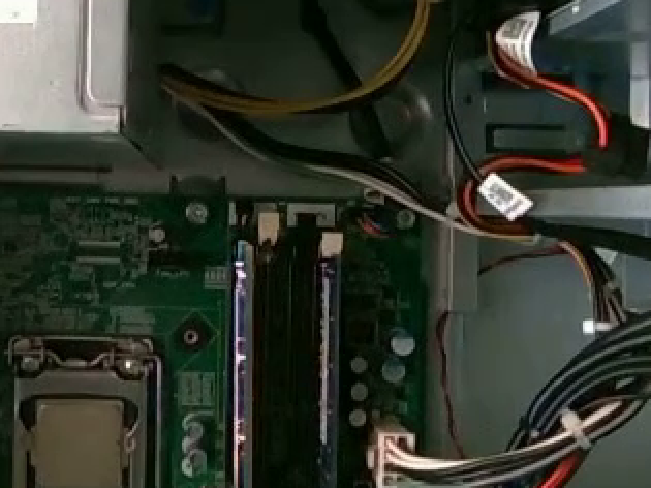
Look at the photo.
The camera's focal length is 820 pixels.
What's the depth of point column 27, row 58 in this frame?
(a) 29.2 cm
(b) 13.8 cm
(b)
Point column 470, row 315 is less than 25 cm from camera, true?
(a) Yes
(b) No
(b)
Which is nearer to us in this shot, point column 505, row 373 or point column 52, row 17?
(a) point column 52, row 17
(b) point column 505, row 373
(a)
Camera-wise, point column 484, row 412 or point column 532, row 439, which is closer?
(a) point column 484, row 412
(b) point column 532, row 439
(b)
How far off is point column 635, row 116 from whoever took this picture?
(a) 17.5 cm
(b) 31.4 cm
(b)
